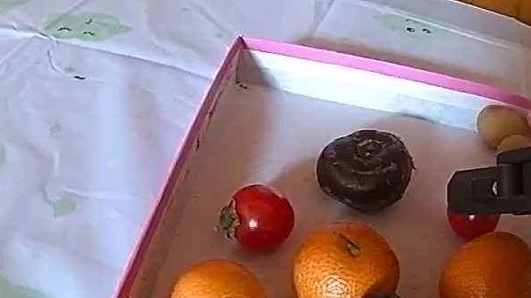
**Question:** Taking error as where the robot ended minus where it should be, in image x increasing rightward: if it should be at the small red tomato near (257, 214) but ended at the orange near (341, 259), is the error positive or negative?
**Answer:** positive

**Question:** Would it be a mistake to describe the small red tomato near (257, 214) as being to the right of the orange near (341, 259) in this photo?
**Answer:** yes

